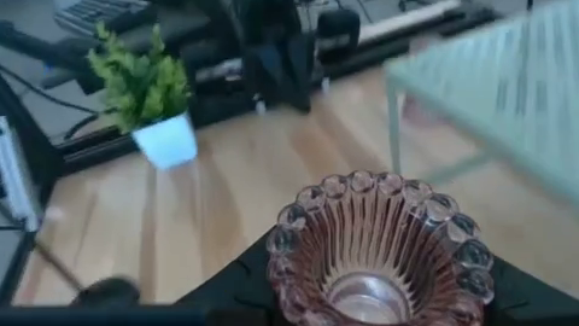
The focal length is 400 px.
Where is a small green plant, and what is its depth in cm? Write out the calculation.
Pixel: (147, 92)
Opposite edges: (105, 83), (170, 58)
Apparent size = √((170 − 105)² + (83 − 58)²) = 70 px
True size ≈ 7.7 cm
Depth = focal length × true size / apparent size = 400 × 7.7 / 70 = 44.0 cm
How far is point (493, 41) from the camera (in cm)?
30.8
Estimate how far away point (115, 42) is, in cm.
44.5
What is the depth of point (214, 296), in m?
0.06
